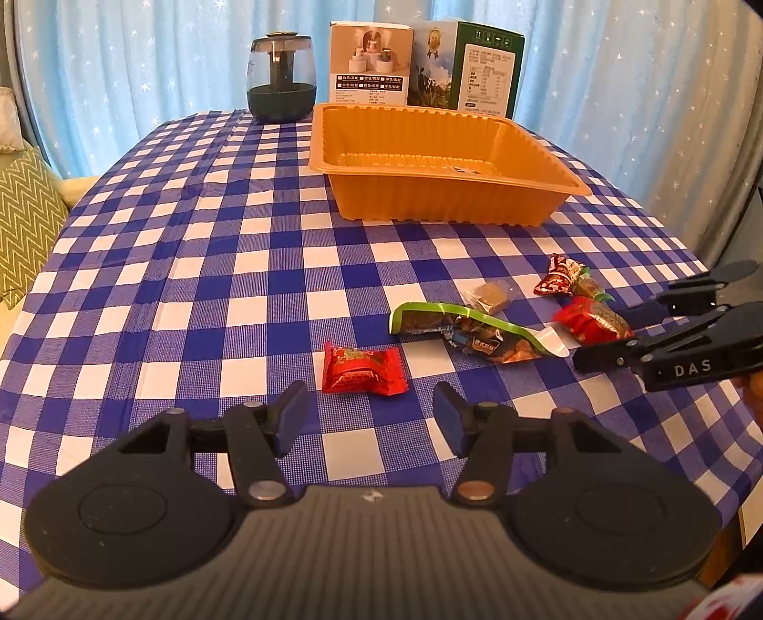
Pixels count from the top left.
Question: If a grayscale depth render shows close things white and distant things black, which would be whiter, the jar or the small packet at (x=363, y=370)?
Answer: the small packet

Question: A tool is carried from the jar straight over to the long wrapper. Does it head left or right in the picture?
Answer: right

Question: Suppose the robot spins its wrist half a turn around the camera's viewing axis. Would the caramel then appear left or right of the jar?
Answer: left

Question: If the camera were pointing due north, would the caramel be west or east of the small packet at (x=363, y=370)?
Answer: east

